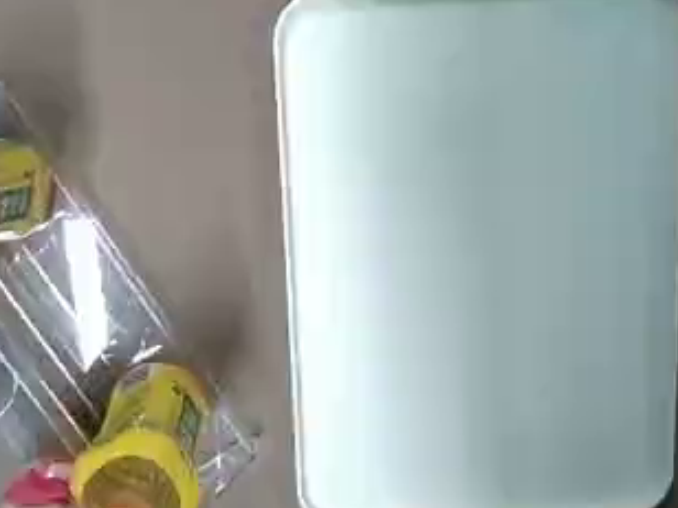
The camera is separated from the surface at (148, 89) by 574 mm.
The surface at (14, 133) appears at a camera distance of 567 mm.
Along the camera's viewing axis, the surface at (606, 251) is 618 mm out.
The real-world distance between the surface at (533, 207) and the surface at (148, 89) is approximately 275 mm.
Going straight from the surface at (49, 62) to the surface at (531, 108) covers 326 mm.
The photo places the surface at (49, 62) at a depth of 565 mm.
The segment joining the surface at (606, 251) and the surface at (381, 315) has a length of 159 mm.
